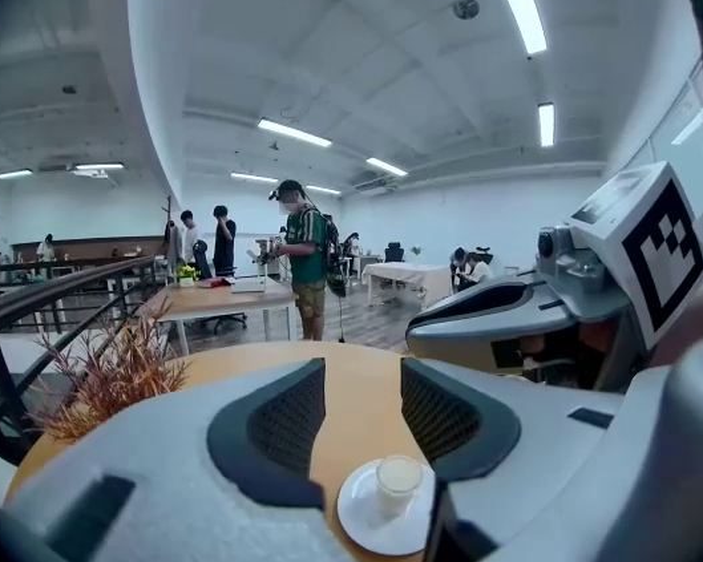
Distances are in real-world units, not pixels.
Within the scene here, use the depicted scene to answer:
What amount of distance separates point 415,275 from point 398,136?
3.391 metres

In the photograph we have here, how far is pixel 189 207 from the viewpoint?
454.4cm

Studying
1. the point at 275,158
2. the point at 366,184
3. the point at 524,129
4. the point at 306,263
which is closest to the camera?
the point at 306,263

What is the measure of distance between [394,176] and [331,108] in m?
2.894

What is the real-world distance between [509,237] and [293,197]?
470.8cm

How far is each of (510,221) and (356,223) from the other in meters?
4.681

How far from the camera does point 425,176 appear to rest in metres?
4.706

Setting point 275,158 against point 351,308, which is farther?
point 275,158

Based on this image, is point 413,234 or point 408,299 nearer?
point 408,299

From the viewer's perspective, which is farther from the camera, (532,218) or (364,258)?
(364,258)

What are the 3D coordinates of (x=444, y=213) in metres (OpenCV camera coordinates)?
(2.496, -1.803, 4.863)

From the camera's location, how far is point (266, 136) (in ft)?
11.833

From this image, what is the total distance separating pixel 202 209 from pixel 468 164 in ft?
23.416

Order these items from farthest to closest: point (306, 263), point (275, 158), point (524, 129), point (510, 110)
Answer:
1. point (275, 158)
2. point (524, 129)
3. point (510, 110)
4. point (306, 263)

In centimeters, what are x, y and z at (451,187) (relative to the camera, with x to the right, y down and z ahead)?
(268.0, -248.7, 468.0)

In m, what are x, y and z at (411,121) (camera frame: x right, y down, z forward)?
(1.205, -3.273, 3.282)

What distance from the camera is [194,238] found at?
2.829m

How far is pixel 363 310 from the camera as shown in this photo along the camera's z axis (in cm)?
345.9

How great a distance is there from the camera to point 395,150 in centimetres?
447.6

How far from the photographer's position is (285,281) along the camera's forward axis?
5.671 m

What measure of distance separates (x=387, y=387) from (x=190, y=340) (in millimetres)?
2571

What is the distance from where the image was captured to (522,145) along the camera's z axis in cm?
282.5

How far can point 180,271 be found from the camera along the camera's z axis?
4.672 ft
